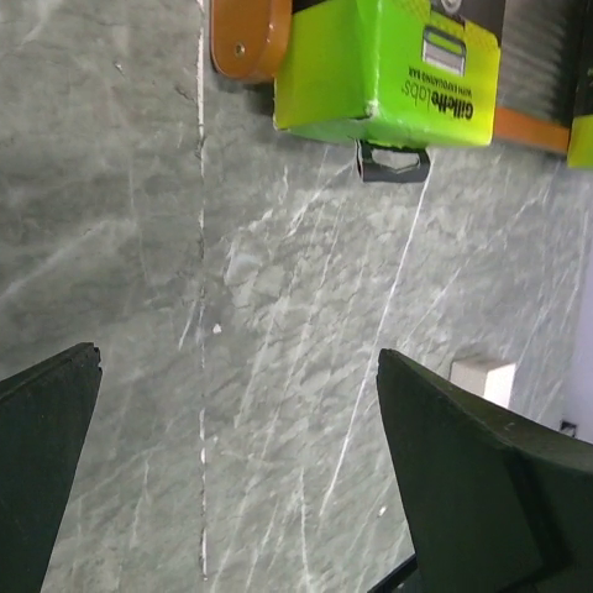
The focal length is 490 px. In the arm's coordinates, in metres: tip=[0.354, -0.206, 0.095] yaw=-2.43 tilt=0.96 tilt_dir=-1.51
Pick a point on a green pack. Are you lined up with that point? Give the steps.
Green pack: at (383, 73)
Spot straight below the gripper: (119, 314)
Offset right in the picture ≈ 0.067 m
Offset up in the picture ≈ 0.096 m
Picture right, in the arm's axes = (cos(yaw), sin(yaw)) = (cos(-2.43), sin(-2.43)) = (-0.757, -0.653)
Picture up, in the arm's axes = (-sin(yaw), cos(yaw)) = (0.653, -0.757)
Move = offset right * picture right + offset up * picture up = 0.067 * (-0.757, -0.653) + 0.096 * (0.653, -0.757) = (0.012, -0.116) m
New position = tip + move = (0.354, -0.206) + (0.012, -0.116) = (0.366, -0.322) m
Distance to move = sqrt(0.012^2 + (-0.116)^2) = 0.117 m
Lined up (within 0.02 m)? 0.117 >= 0.02, so no
